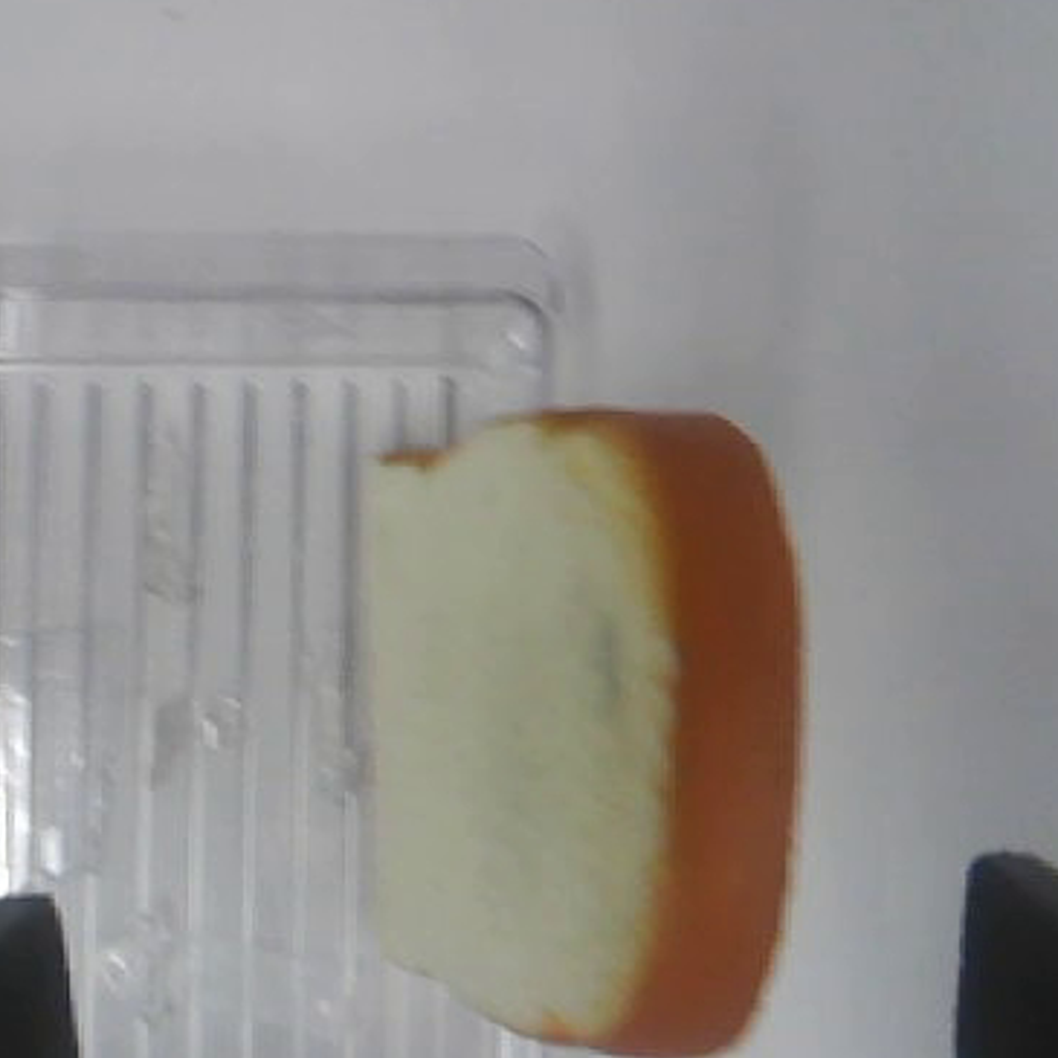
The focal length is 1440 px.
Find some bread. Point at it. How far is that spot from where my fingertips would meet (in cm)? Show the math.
Where the fingertips would meet: at (496, 974), depth ≈ 12.0 cm
Bread: at (584, 581), depth ≈ 21.4 cm
Forward = object depth − fingertip depth = 21.4 − 12.0 = 9.4 cm
Right of the fingertips ≈ 1.3 cm
Down from the fingertips ≈ -3.4 cm
Total distance = √(forward² + right² + down²) = √(9.4² + 1.3² + (-3.4)²) = 10.1 cm
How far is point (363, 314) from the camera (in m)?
0.326
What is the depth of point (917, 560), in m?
0.339
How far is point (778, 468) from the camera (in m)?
0.336
